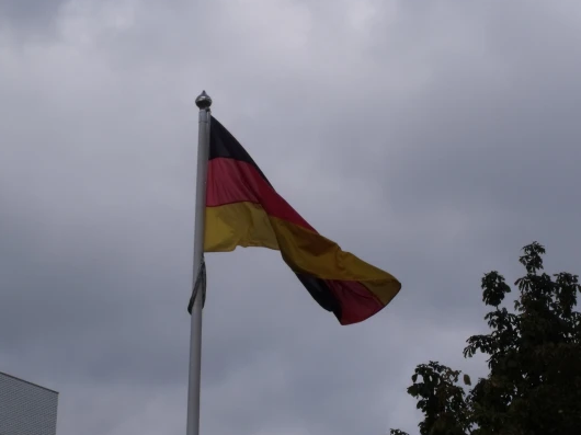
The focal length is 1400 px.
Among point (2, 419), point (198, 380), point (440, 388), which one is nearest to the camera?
point (198, 380)

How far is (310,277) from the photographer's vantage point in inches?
888

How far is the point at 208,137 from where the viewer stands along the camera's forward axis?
22.1 meters

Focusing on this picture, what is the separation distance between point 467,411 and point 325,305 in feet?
27.9

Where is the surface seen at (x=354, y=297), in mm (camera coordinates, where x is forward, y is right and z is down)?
(22696, 1035, 1292)

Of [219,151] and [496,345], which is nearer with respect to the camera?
[219,151]

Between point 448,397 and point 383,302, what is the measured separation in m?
8.52

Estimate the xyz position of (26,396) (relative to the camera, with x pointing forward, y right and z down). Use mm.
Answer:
(66476, -12518, 8485)

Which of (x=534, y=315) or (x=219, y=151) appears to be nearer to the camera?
(x=219, y=151)

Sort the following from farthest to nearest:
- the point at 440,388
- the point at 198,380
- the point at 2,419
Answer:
the point at 2,419 > the point at 440,388 > the point at 198,380

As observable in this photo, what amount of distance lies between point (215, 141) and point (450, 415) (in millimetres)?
10081

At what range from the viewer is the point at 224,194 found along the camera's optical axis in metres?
22.0

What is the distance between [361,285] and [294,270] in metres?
1.11

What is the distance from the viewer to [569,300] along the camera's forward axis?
31383mm

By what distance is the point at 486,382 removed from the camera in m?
30.2

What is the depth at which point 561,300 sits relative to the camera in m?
31.4

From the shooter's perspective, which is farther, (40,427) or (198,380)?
(40,427)

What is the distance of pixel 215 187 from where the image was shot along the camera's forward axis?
22.1 meters

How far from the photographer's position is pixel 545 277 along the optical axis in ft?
104

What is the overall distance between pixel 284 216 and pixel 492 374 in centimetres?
980

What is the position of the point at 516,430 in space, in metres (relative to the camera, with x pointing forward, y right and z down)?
(28.56, 4.58, 4.30)

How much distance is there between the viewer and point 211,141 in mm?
22584

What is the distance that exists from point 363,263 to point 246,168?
2.44 metres
